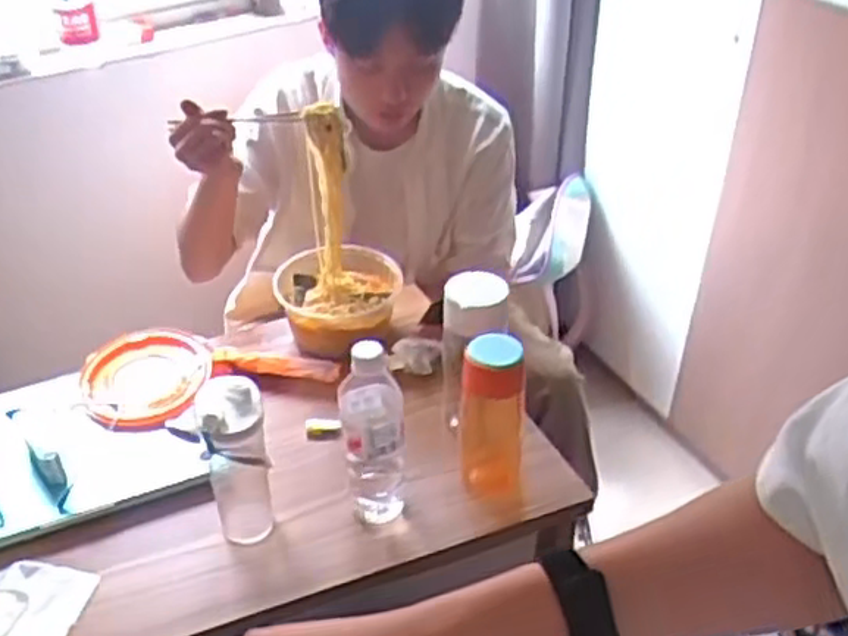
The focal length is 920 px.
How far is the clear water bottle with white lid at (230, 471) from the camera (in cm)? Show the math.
Edges: (222, 376), (250, 544)
Physical size ≈ 18.5 cm
Size in the image = √((250 - 222)² + (544 - 376)²) = 170 px
Depth = focal length × physical size / size in the image = 920 × 18.5 / 170 = 100.1 cm
